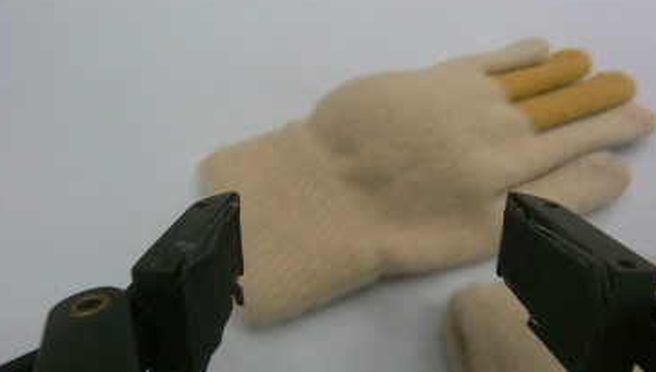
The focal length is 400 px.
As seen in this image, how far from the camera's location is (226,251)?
0.081 m

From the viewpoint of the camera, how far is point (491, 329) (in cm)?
11.3

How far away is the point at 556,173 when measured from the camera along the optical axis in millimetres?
156

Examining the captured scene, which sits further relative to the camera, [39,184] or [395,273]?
[39,184]

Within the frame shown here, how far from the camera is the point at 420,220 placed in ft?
0.476

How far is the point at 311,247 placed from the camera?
135 millimetres

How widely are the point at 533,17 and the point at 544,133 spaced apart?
0.358 feet

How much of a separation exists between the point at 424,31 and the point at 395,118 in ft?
0.351

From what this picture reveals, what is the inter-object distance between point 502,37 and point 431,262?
154mm

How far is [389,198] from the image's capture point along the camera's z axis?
0.480 feet

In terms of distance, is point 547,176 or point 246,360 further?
point 547,176

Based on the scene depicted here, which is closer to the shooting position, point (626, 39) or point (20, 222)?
point (20, 222)

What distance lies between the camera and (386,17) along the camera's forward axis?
241 mm

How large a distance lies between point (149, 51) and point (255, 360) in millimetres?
186

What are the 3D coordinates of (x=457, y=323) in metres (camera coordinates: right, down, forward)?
(0.040, 0.043, 0.121)

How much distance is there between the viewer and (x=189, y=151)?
18.7cm

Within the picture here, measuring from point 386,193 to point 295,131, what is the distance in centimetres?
4.6

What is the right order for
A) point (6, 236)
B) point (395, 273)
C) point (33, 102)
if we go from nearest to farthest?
point (395, 273)
point (6, 236)
point (33, 102)

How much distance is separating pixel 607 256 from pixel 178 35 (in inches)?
9.59

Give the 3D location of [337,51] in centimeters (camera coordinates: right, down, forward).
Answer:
(0.5, -7.6, 22.5)

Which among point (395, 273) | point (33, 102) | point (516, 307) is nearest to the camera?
point (516, 307)

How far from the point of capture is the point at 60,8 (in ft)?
0.848

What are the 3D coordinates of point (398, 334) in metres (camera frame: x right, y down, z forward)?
(0.024, 0.051, 0.134)
